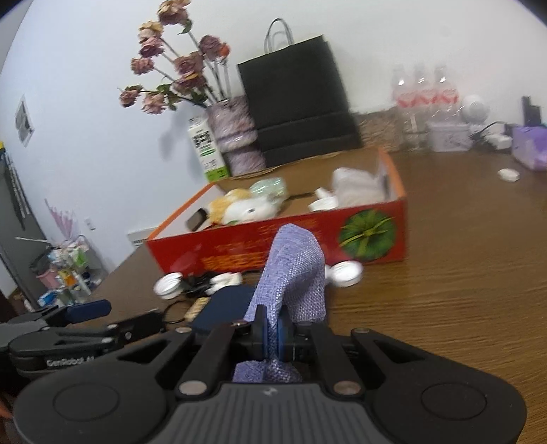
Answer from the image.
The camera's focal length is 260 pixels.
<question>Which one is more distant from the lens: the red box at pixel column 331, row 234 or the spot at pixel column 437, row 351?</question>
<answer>the red box at pixel column 331, row 234</answer>
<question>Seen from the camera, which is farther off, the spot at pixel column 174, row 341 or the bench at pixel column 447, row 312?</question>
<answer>the bench at pixel column 447, row 312</answer>
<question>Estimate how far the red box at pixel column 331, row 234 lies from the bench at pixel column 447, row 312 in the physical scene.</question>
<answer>13.3 cm</answer>
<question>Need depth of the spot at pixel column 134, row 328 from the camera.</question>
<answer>15.7 cm</answer>
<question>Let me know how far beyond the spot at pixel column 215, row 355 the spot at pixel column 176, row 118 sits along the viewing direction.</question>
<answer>80.5 cm</answer>
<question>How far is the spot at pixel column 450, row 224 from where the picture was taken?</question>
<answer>27.4 cm</answer>
